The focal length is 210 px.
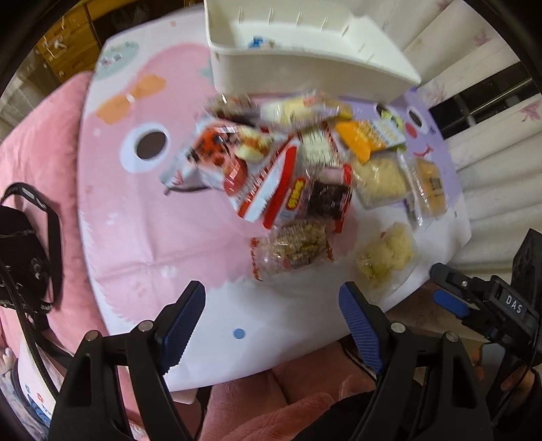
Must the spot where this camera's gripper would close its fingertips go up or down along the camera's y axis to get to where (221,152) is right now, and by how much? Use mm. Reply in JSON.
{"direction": "up", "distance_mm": 105}

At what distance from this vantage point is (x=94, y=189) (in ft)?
0.629

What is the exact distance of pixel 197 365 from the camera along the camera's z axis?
19.8cm

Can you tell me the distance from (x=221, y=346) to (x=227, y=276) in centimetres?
8.3

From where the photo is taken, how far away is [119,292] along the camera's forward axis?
7.44 inches

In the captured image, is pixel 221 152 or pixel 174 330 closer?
pixel 174 330

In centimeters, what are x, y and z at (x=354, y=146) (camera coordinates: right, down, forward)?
(10.1, -10.0, 22.0)

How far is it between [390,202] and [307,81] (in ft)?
0.672

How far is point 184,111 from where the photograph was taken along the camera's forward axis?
223mm

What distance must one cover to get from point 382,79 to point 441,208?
0.219 metres

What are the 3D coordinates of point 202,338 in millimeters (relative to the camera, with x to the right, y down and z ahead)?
(-76, 121, 204)

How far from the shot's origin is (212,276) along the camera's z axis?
0.703 ft

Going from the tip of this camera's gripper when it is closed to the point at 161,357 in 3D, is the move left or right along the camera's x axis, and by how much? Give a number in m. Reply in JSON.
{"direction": "left", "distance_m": 0.040}

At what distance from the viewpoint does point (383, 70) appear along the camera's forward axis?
199 millimetres

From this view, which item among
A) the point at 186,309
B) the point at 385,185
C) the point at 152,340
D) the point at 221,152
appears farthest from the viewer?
the point at 385,185

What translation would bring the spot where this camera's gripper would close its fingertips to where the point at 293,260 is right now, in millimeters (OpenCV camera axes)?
(25, -3, 87)

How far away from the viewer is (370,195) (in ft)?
0.785

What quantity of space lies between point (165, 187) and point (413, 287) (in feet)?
1.246

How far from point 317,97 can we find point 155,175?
0.671ft

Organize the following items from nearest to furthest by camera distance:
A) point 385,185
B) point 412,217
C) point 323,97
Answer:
point 323,97 < point 385,185 < point 412,217

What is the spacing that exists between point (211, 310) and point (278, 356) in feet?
0.321

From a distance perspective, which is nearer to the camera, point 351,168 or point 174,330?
point 174,330

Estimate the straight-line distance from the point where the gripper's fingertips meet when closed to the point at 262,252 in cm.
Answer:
9.8

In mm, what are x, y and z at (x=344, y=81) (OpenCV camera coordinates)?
(107, -214, 232)

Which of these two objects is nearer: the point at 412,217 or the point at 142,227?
the point at 142,227

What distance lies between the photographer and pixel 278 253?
8.55 inches

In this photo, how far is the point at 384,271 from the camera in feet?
0.748
